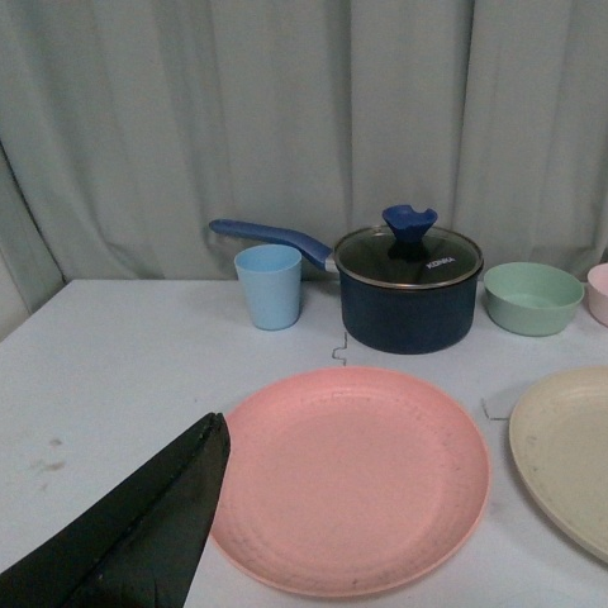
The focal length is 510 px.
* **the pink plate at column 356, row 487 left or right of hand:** left
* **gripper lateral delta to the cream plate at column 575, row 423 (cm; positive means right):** 17
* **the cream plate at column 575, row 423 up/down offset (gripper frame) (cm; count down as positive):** 25
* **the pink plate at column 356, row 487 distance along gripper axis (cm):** 20
